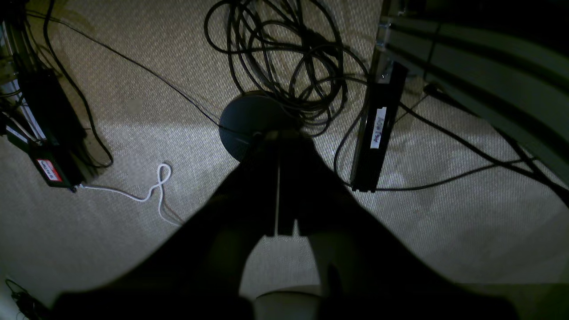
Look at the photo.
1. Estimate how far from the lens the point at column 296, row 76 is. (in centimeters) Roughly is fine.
~28cm.
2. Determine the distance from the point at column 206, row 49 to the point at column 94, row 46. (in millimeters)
~140mm.
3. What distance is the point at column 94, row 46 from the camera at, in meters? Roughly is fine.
~0.28m.
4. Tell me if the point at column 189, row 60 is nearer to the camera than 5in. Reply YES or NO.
NO.
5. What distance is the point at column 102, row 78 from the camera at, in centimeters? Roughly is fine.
~30cm.
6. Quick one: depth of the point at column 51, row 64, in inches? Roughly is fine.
~12in.
